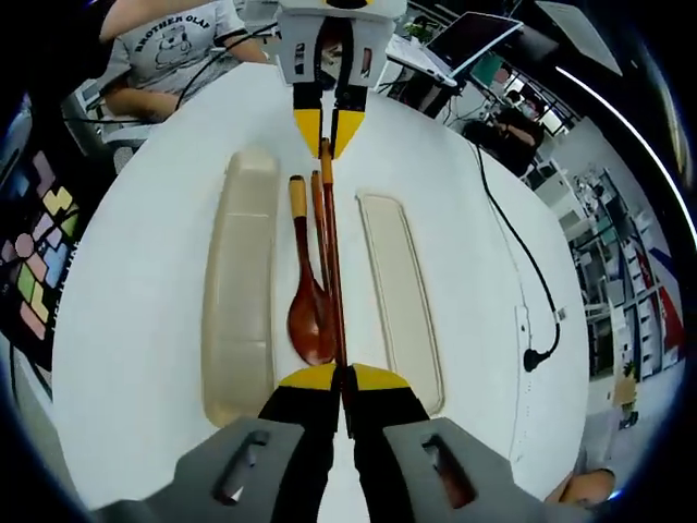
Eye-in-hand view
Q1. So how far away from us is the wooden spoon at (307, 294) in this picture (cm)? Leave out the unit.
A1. 17.5

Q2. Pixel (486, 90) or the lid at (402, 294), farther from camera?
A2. pixel (486, 90)

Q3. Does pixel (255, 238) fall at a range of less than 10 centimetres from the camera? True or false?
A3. false

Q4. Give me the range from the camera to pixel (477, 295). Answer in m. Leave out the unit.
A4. 0.252

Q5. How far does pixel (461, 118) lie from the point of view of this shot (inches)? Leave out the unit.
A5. 57.0

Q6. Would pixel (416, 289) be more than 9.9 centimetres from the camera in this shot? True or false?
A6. true

